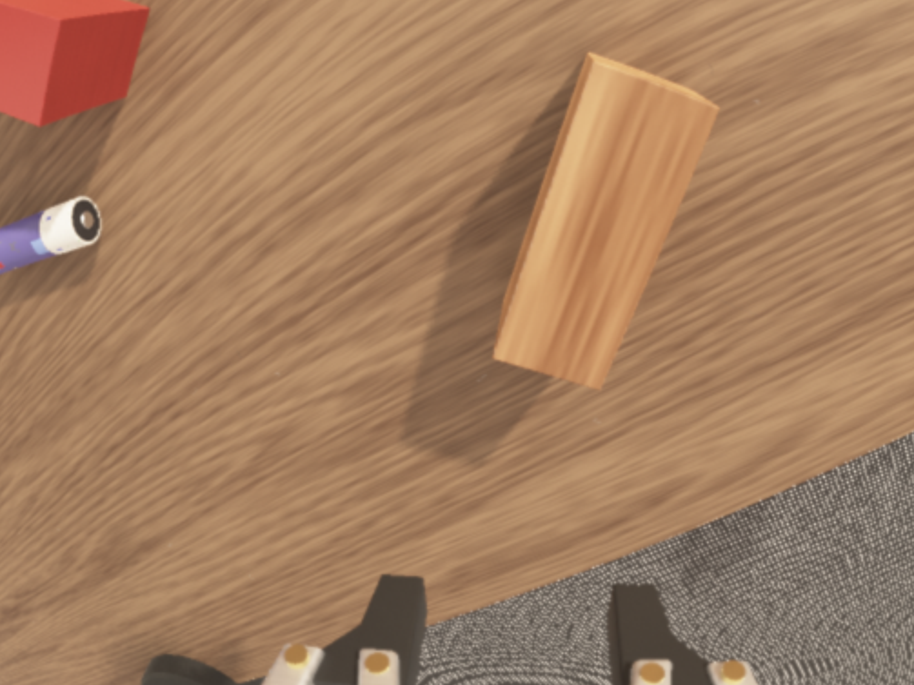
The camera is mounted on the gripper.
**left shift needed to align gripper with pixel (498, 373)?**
Yes

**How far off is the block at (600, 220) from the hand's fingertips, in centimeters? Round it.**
11

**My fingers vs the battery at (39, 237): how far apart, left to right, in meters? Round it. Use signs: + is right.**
-0.21

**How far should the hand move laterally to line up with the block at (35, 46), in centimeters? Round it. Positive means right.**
-16

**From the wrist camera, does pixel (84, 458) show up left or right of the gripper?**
left

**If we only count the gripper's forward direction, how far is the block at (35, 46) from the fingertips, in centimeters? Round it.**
10

